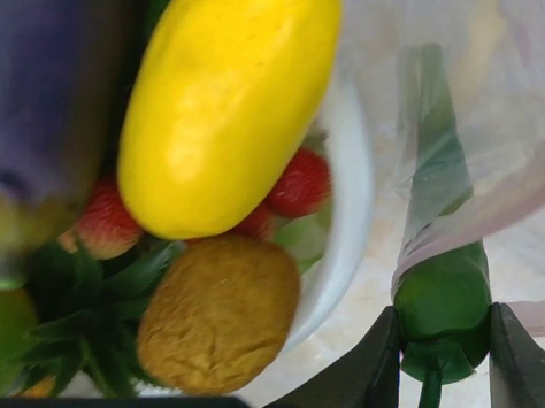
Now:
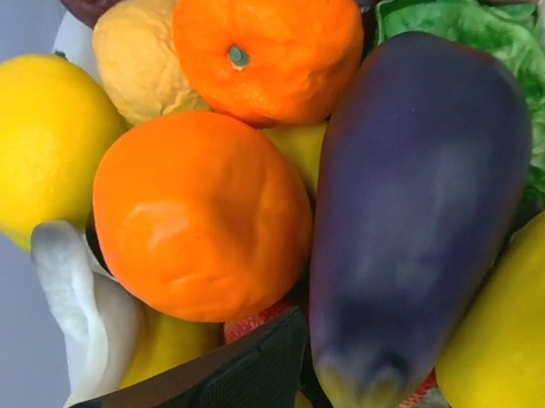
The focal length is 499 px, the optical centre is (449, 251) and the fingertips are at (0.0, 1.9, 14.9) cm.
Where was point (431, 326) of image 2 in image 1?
[28, 130]
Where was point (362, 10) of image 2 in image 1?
out of view
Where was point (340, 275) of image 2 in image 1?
out of view
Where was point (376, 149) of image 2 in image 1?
out of view
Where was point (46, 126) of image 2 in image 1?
out of view
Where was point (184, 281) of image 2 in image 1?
out of view
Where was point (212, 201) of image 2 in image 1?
out of view
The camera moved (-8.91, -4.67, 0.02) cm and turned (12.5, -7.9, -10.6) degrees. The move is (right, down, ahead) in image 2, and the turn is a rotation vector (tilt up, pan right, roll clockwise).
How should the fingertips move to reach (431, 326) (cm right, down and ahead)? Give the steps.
Match in image 1: (28, 130)
Lens distortion: small
Corrected for the turn = (28, 130) rotated by (-12.5, 7.9, 10.6) degrees = (163, 187)
Disparity in x = 163 − 431 = -268 px
Pixels from centre = 163 − 449 = -286 px
Depth = (focal length × move right − pixels from centre × move ahead) / disparity = (499 × (-8.91) − (-286) × 0.02) / (-268) = (-4446.09 − (-5.72)) / (-268) = -4440.37 / (-268) = 16.6 cm
Right of the camera = (x − centre x) × depth / focal length = (431 − 449) × 16.6 / 499 = -0.6 cm
Down from the camera = (y − centre y) × depth / focal length = (326 − 251) × 16.6 / 499 = 2.5 cm
Offset = (right, down, depth) − fingertips = (-0.6, 2.5, 16.6) − (0.0, 1.9, 14.9) = (-0.6, 0.6, 1.7) cm
Between the fingers? maybe
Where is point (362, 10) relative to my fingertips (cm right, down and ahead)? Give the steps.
Match in image 1: out of view, so can't triangulate
Depth by eye ≈ 21.9 cm
Right of the camera = (x − centre x) × depth / focal length = (362 − 449) × 21.9 / 499 = -3.8 cm
Down from the camera = (y − centre y) × depth / focal length = (10 − 251) × 21.9 / 499 = -10.6 cm
Offset = (right, down, depth) − fingertips = (-3.8, -10.6, 21.9) − (0.0, 1.9, 14.9) = (-3.8, -12.5, 7.0) cm
Between the fingers? no
